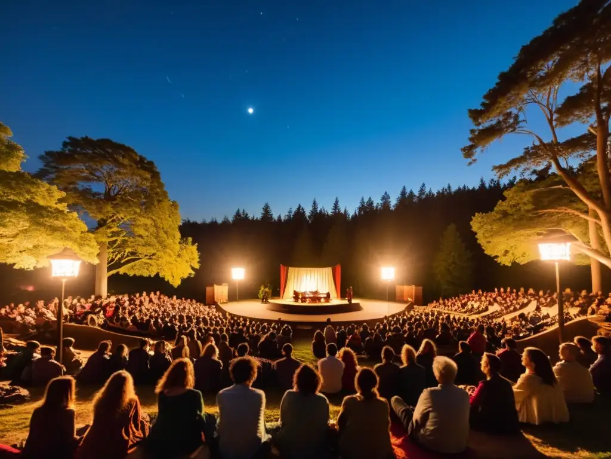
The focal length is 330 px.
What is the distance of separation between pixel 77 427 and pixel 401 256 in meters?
30.7

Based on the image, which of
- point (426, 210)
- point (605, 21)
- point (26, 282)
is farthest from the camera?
point (426, 210)

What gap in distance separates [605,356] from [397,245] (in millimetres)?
29289

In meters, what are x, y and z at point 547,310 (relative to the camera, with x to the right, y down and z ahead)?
(9.47, 3.16, 13.10)

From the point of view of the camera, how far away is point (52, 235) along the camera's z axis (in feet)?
30.6

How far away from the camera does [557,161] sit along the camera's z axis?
10.6 meters

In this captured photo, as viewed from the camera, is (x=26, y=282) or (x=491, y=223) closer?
(x=491, y=223)

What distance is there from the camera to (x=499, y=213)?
12.5 metres

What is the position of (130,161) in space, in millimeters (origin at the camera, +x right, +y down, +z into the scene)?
(-7931, -3105, 15219)

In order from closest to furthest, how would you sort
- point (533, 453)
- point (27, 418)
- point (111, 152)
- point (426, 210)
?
point (533, 453)
point (27, 418)
point (111, 152)
point (426, 210)

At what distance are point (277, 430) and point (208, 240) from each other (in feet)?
129

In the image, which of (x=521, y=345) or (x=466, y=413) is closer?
(x=466, y=413)

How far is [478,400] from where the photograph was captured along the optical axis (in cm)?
355

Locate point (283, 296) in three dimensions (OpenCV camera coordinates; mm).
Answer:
(-1316, 4056, 20234)

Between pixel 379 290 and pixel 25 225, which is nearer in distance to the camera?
pixel 25 225

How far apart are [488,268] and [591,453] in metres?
31.4

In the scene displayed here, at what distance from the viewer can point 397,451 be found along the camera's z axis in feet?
10.3

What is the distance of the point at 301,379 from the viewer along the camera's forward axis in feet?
8.96

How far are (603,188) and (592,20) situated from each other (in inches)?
175

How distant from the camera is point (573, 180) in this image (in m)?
9.99

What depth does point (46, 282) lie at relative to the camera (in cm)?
2177

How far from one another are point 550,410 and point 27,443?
16.4ft

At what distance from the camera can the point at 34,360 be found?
5.18 m
